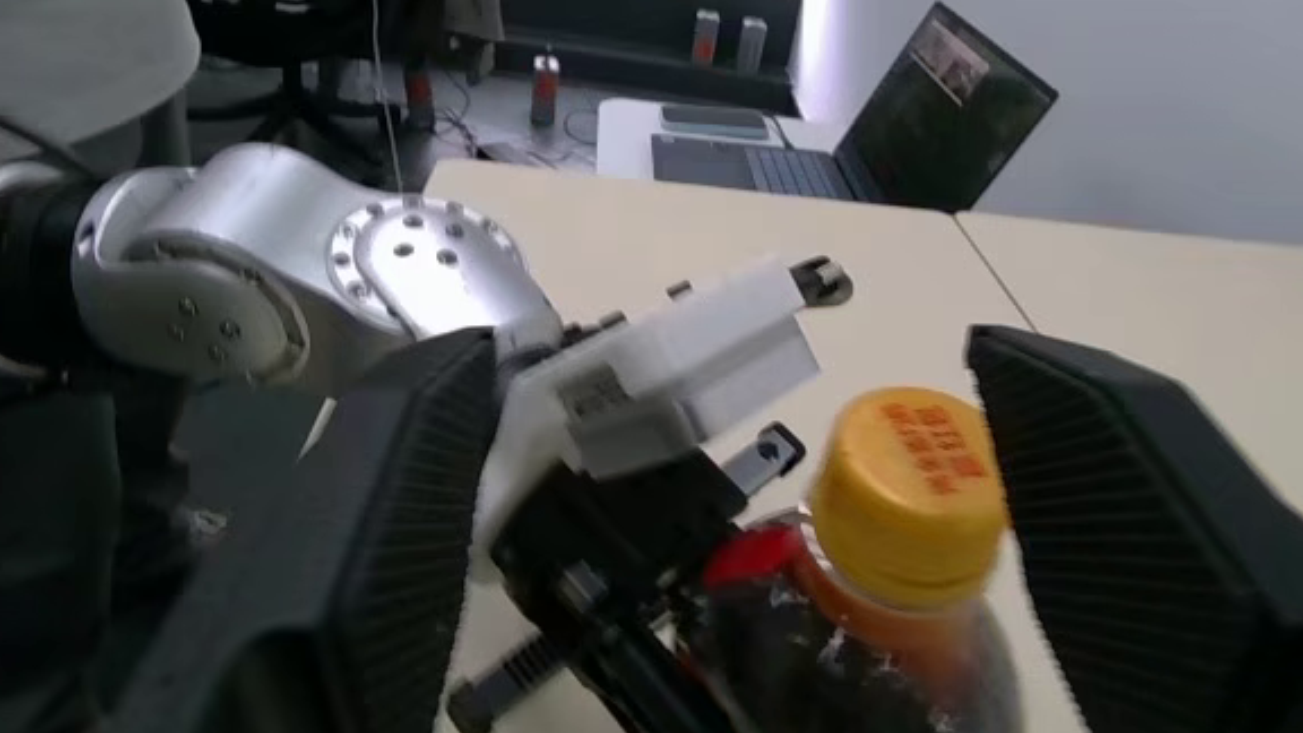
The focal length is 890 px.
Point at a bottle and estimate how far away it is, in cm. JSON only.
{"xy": [842, 636], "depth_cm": 14.3}
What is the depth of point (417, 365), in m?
0.086
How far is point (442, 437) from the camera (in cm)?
7.9
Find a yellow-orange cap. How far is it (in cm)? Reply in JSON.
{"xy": [908, 496], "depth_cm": 12.5}
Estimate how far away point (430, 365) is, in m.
0.085
